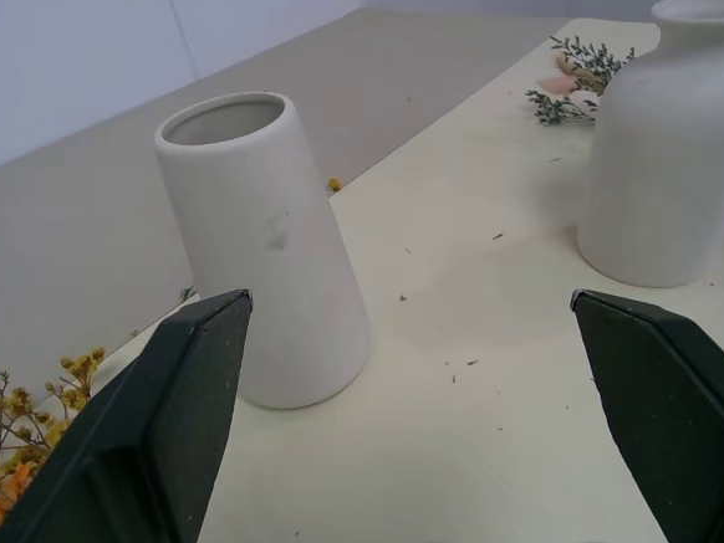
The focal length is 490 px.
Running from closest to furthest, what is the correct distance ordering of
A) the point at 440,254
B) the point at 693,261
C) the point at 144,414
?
the point at 144,414 < the point at 693,261 < the point at 440,254

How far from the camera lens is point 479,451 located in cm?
21.4

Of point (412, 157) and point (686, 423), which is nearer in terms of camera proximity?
point (686, 423)

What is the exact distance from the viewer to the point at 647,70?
0.720 feet

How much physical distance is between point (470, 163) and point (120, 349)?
0.29 meters

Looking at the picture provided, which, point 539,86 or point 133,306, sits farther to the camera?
point 539,86

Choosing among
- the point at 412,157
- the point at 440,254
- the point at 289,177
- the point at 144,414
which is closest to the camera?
the point at 144,414

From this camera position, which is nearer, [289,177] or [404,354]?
[289,177]

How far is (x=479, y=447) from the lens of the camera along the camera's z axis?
0.21 m

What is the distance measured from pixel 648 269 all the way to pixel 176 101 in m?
0.58

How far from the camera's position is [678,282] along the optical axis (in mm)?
261

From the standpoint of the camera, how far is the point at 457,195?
370 mm

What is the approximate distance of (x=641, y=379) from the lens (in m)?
0.08

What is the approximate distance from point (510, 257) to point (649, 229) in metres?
0.08

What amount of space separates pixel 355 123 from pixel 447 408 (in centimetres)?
34.2

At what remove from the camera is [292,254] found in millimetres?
196

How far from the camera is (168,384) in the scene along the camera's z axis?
6.6cm

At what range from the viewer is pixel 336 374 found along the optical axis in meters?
0.24

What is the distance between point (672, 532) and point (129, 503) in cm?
7.7

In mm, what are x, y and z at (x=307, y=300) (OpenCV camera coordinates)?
(-23, 12, 210)

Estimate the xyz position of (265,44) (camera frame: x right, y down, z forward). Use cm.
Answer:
(-14.4, -34.0, 72.7)

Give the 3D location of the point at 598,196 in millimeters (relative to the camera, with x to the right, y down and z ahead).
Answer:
(127, -40, 262)

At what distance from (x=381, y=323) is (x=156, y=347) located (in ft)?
0.70
